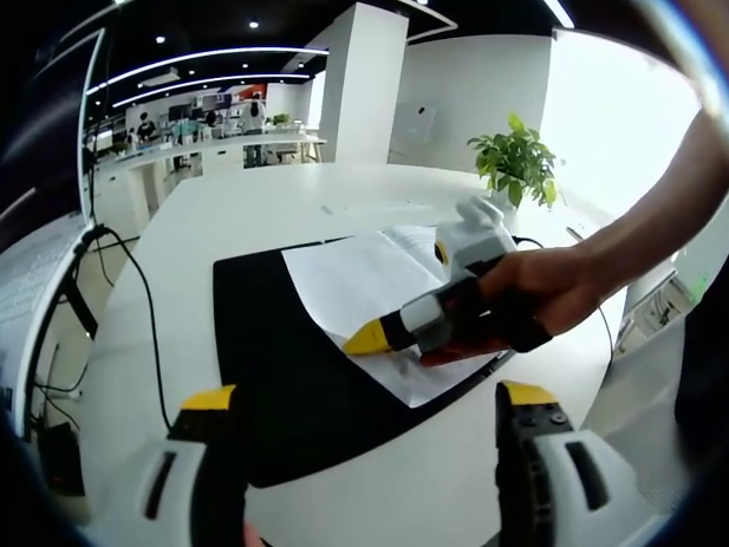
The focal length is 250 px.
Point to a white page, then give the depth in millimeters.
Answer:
(353, 275), 342 millimeters

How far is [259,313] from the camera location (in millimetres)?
265

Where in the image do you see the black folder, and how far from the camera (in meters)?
(282,382), 0.200 meters

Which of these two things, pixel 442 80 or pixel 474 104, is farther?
pixel 442 80

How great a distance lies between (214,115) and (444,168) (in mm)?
4154

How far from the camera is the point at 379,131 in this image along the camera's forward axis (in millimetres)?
2717

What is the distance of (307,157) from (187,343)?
3479 millimetres

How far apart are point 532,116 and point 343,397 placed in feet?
9.432

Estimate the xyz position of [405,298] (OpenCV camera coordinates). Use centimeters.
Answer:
(5.2, 3.1, 31.2)

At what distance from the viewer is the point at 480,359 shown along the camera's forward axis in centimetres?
23.7

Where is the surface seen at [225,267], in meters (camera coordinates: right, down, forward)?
(-0.207, -0.009, 0.329)

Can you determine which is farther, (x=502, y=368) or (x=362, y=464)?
(x=502, y=368)

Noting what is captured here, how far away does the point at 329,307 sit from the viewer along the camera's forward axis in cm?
28.6

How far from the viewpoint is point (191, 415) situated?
0.217 ft

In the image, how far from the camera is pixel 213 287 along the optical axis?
0.950 feet

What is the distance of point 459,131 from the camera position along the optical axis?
2514 mm

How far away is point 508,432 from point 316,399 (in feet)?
0.539

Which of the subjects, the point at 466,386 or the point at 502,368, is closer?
the point at 466,386

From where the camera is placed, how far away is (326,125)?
263.9 cm
